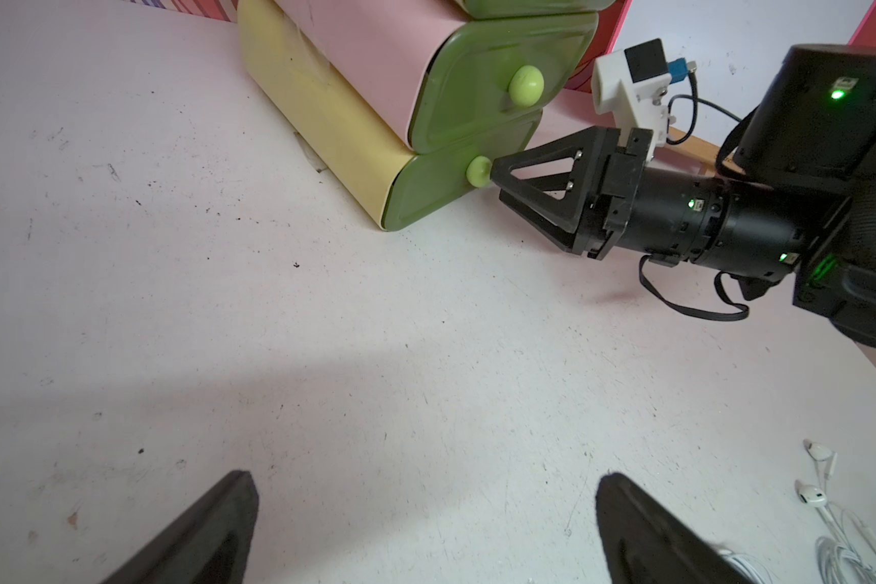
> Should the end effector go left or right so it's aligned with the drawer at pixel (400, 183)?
left
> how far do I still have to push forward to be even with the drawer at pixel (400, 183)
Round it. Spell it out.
eighteen centimetres
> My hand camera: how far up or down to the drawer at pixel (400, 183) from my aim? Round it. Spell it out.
up five centimetres
